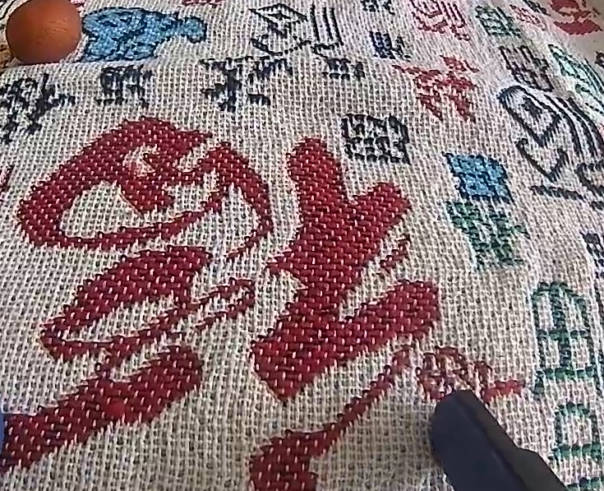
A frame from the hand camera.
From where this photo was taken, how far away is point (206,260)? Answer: 13.1 cm
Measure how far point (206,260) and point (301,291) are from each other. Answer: 2.6 cm
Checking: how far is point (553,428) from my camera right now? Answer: 11.4 cm
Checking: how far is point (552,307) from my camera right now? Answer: 13.7 cm
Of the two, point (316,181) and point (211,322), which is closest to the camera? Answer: Point (211,322)
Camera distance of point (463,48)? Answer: 22.1 cm
